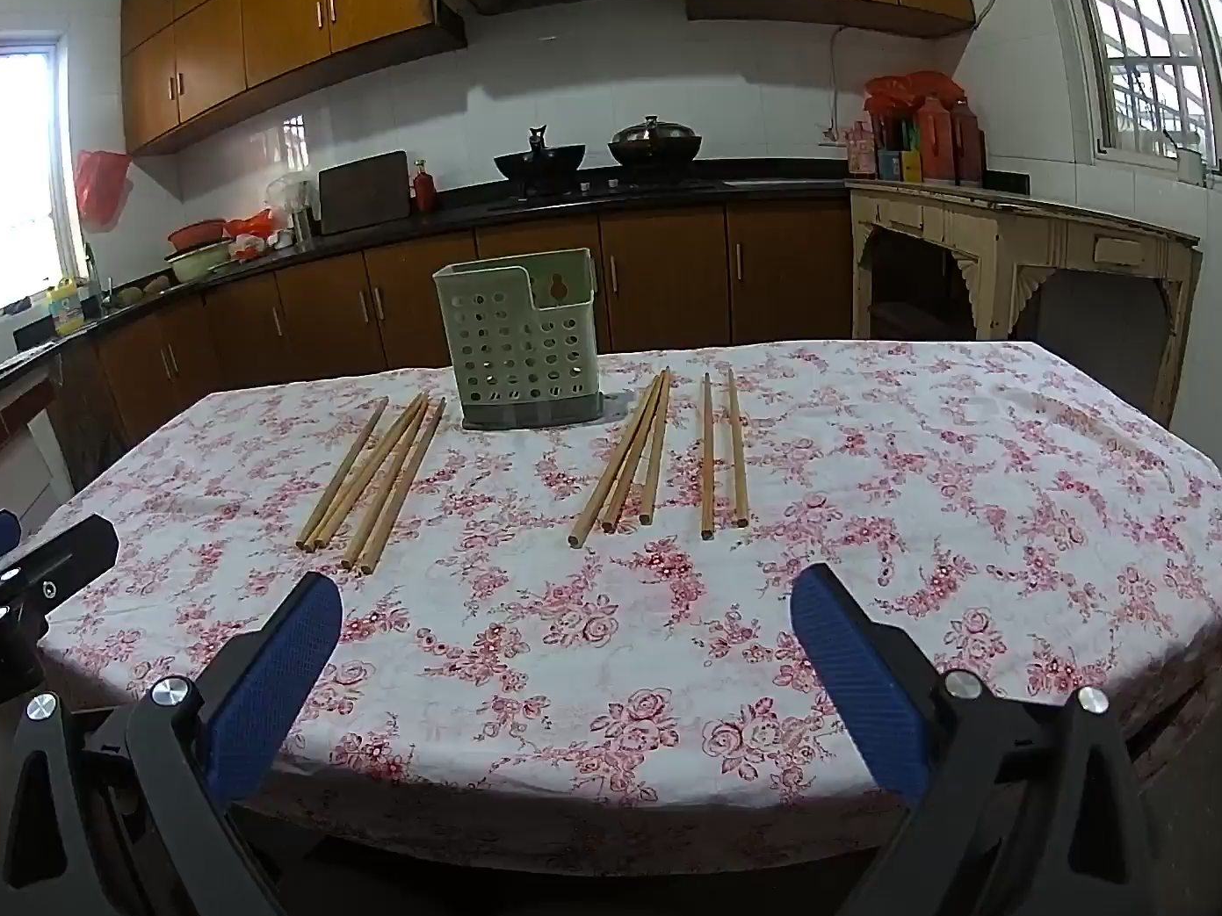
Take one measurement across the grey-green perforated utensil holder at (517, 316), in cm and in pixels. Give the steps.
Physical size ≈ 12.6 cm
Edges: (450, 351), (595, 333)
Size in the image = √((595 - 450)² + (351 - 333)²) = 146 px
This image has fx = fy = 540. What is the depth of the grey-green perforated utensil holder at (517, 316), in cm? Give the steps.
Depth = focal length · physical size / size in the image = 540 · 12.6 / 146 = 46.6 cm
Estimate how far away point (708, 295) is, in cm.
159.1
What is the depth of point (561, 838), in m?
0.18
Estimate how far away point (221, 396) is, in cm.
69.1
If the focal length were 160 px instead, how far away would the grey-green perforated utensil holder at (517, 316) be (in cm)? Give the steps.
Depth = focal length · physical size / size in the image = 160 · 12.6 / 146 = 13.8 cm
